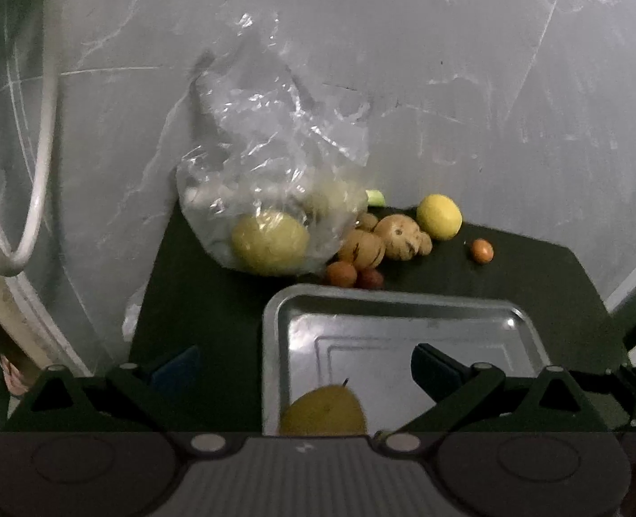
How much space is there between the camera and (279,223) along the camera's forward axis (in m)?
0.28

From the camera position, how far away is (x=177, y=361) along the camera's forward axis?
110mm

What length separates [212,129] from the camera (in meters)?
0.28

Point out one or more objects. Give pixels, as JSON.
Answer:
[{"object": "clear bag", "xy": [267, 207]}]

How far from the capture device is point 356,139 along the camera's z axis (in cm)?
28.6

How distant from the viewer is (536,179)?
411 mm

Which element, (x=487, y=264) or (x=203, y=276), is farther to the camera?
(x=487, y=264)

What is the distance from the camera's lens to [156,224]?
414 millimetres

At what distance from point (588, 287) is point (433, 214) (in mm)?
385

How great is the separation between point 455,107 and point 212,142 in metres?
0.27

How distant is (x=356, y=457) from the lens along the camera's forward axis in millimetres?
53

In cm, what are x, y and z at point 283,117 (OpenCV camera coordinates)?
(-2.7, -11.4, 25.2)

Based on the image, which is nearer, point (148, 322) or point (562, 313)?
point (148, 322)

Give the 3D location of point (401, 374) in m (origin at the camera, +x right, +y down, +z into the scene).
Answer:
(0.073, 0.101, 0.272)

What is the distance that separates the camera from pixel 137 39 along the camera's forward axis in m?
0.23

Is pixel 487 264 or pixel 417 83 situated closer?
pixel 417 83

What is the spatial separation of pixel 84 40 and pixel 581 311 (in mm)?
749

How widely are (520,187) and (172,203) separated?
0.49 meters
